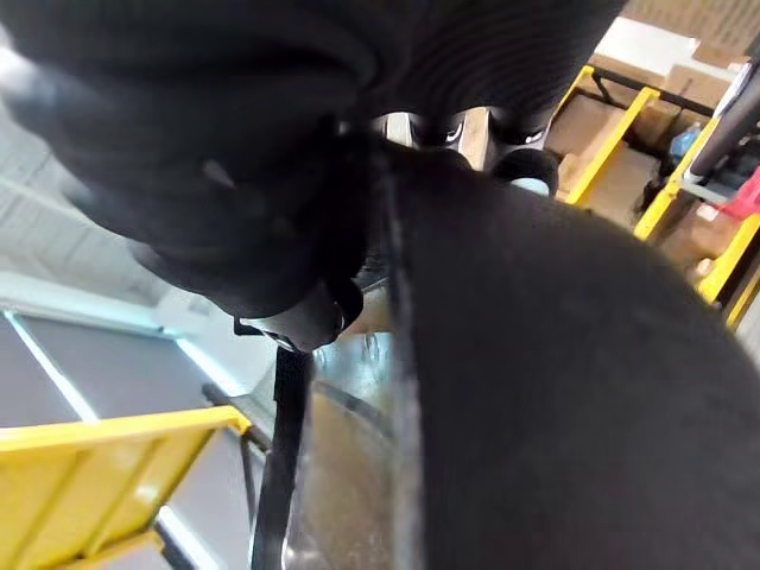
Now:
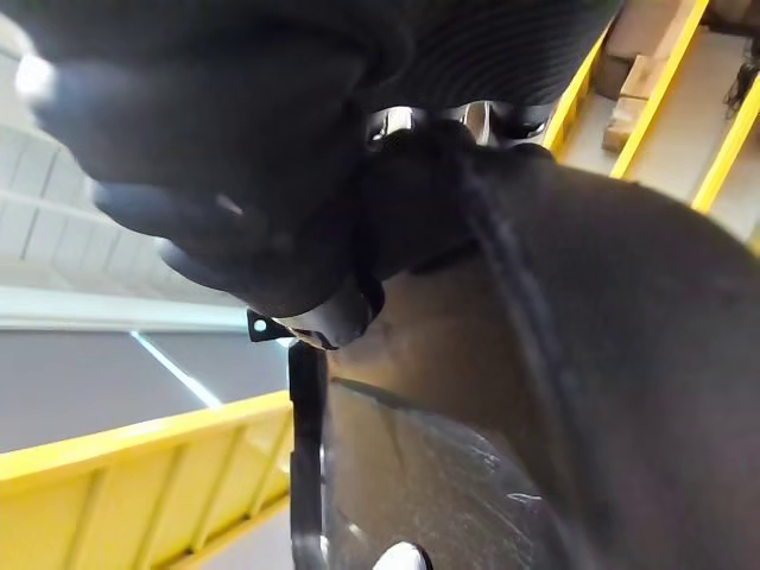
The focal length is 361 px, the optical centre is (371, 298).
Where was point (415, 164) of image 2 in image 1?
moved
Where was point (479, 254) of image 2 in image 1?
moved
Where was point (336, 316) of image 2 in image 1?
on the gripper
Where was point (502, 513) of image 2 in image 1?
out of view
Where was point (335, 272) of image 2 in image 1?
on the gripper
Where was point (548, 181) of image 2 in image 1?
on the gripper
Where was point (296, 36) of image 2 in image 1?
on the gripper
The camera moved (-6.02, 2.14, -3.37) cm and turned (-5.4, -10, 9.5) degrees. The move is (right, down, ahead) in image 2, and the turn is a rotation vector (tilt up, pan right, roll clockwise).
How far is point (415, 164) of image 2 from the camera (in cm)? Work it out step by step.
In image 1: it moved, so can't triangulate
Estimated depth ≈ 7.1 cm
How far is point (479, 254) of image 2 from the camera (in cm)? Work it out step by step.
In image 1: it moved, so can't triangulate
Estimated depth ≈ 6.1 cm
